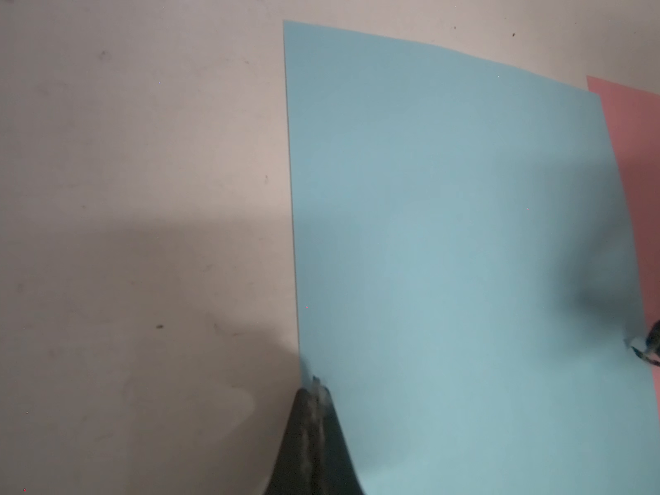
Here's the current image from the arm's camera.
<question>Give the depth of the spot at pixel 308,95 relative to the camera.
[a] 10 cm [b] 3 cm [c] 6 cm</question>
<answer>a</answer>
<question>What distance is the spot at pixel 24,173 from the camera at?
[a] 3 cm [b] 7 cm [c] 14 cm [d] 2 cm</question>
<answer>b</answer>
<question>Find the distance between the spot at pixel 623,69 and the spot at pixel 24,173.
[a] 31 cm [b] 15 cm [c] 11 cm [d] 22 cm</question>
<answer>a</answer>
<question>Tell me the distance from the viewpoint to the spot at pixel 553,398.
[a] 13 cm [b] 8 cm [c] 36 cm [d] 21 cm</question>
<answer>a</answer>
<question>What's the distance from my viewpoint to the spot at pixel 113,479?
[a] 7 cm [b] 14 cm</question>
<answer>a</answer>
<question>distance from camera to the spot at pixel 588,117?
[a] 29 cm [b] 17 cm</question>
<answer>b</answer>
